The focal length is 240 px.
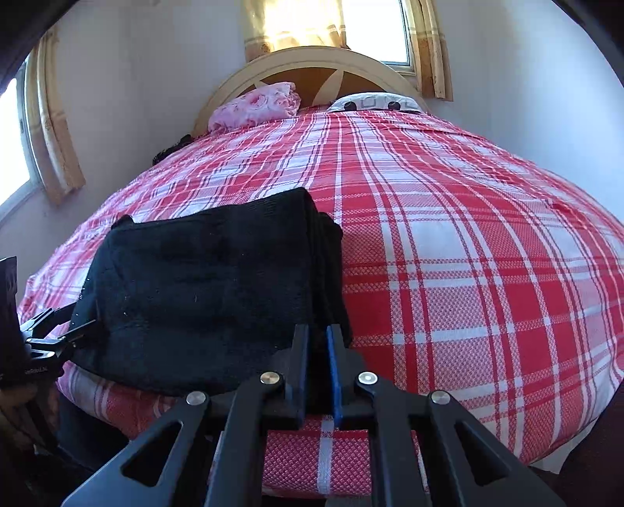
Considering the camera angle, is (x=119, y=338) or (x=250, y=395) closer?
(x=250, y=395)

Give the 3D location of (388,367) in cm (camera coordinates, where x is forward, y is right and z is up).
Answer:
(12.3, 4.2, -5.6)

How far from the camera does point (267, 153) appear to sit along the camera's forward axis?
0.541 metres

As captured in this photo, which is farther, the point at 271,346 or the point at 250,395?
the point at 271,346

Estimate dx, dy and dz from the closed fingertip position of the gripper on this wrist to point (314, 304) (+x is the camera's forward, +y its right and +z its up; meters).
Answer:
(0.001, -0.001, 0.017)

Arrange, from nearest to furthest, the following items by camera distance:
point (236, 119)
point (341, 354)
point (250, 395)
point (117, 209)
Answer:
point (250, 395) < point (341, 354) < point (117, 209) < point (236, 119)

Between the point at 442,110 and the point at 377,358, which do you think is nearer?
the point at 377,358

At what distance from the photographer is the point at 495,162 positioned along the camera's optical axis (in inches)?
15.67

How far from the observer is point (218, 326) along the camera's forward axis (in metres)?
0.128

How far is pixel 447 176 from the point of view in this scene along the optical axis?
0.957 feet

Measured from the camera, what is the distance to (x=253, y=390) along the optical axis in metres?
0.067

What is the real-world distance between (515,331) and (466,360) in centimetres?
4.7

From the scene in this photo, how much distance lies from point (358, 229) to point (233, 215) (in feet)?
0.331

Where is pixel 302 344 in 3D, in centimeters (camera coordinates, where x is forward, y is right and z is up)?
(9.3, -0.5, -3.0)

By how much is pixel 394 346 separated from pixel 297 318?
59mm

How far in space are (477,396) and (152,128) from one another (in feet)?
8.311

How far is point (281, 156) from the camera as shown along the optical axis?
1.639ft

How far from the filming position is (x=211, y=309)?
0.423ft

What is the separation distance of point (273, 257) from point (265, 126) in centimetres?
110.6

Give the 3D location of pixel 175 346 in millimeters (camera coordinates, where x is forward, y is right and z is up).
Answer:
(125, -86, -49)

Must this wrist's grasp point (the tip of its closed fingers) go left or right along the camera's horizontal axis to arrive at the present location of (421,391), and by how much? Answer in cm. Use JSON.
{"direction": "right", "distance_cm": 5.9}

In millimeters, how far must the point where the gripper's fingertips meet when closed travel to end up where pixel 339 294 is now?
28

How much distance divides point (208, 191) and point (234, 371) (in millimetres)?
375

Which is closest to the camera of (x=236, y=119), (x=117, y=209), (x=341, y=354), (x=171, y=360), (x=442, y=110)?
(x=341, y=354)

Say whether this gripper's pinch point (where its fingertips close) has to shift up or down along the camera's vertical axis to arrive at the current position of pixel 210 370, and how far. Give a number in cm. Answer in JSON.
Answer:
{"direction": "down", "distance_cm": 2.1}

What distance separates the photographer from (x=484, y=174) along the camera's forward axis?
330mm

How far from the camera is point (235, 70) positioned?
1.265 metres
